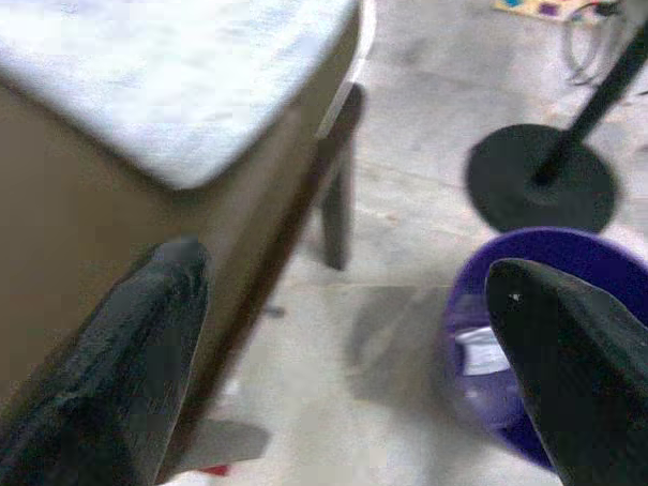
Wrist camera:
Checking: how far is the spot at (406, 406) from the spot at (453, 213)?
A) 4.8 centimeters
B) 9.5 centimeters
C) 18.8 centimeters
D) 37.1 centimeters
D)
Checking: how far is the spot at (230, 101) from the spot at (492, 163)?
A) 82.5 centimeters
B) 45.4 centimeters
A)
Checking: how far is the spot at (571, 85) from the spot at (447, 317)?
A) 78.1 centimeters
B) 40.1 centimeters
A)
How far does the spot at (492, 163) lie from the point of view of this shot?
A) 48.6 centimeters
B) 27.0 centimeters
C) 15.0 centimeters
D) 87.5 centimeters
D)
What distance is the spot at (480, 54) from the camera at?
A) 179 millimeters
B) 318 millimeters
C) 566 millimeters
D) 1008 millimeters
D)
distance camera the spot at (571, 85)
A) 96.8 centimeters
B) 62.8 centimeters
A)
